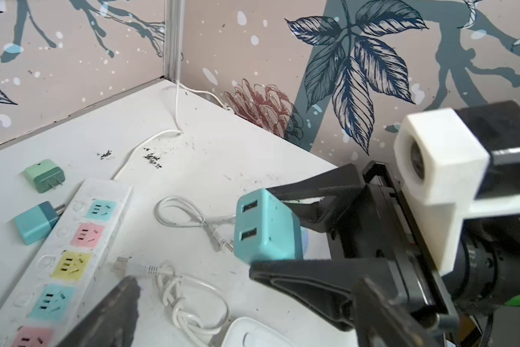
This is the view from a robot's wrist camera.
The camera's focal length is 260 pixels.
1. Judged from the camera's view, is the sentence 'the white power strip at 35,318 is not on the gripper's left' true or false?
False
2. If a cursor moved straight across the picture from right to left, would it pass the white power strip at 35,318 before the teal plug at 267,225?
No
